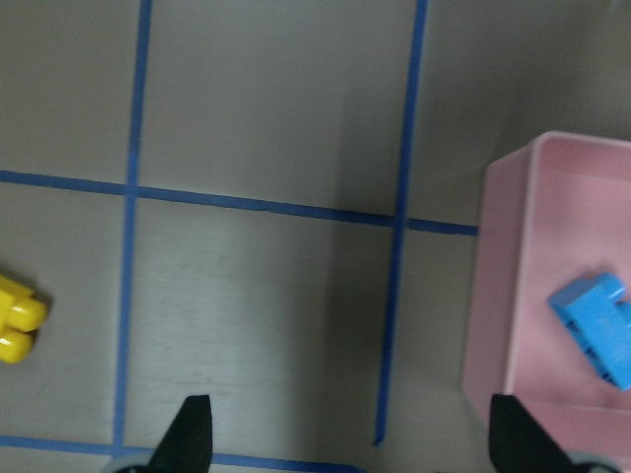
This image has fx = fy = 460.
(1) How far is the blue block at [588, 305] beyond where the jaws currently end, along the gripper axis in inches?
Solution: 9.2 in
(2) Lateral shift needed to align the end effector with the blue block at [588, 305] in inches?
Solution: Right by 8.6 in
